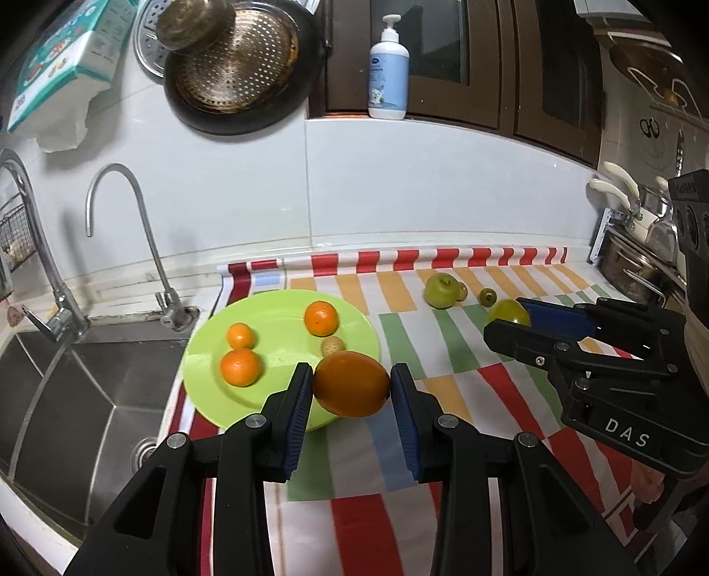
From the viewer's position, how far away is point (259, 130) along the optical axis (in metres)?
0.31

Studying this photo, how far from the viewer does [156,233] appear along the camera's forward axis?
0.36 metres

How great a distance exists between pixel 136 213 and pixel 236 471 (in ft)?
1.56

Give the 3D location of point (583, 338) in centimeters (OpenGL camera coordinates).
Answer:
(13.5, -2.1, -11.5)

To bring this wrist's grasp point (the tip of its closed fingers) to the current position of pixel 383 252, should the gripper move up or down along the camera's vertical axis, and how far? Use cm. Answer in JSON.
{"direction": "up", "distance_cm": 11.4}

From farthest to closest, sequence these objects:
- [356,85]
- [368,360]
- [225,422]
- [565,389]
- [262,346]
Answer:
[356,85], [262,346], [225,422], [368,360], [565,389]

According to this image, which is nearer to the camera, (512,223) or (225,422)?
(225,422)

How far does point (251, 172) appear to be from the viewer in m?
0.35

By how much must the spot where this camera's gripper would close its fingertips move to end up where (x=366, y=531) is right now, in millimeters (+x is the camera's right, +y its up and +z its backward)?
(11, -137, -18)

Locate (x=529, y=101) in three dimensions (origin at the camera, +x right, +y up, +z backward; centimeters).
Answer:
(37.2, 41.9, -36.1)

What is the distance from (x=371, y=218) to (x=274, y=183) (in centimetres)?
16.2

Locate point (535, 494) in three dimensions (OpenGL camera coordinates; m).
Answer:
(0.046, -0.048, -0.043)

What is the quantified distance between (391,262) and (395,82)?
0.29 m

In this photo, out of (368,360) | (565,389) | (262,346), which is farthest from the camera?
(262,346)

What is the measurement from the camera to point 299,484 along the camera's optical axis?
18.1cm

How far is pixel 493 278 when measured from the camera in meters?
0.44

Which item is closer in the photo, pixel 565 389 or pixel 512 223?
pixel 565 389

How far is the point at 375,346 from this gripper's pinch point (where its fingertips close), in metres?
0.16

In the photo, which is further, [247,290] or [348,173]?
[247,290]

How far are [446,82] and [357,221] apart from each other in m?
0.32

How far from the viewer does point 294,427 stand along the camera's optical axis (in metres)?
0.08

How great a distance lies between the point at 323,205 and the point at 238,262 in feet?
0.53

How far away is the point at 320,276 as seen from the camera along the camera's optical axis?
17.34 inches

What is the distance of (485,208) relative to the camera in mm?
435

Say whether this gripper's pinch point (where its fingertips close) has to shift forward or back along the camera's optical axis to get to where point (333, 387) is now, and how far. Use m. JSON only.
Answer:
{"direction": "back", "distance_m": 0.020}

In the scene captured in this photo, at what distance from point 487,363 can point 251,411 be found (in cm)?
26.1

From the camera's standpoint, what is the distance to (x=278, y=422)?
79mm
